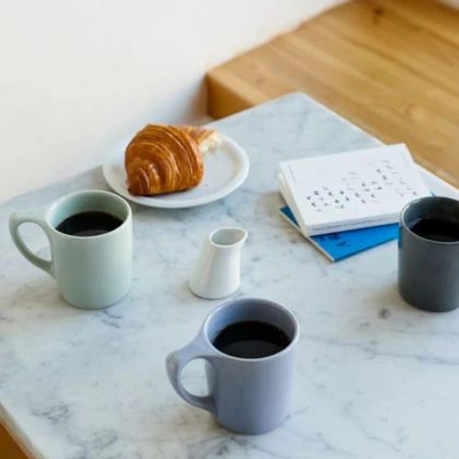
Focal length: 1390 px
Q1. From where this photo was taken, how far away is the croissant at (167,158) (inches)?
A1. 61in

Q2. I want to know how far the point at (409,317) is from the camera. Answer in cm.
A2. 144cm

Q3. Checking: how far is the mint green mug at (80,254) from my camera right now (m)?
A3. 1.40m

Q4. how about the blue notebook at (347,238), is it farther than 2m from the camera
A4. no

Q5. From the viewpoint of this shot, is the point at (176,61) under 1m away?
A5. no

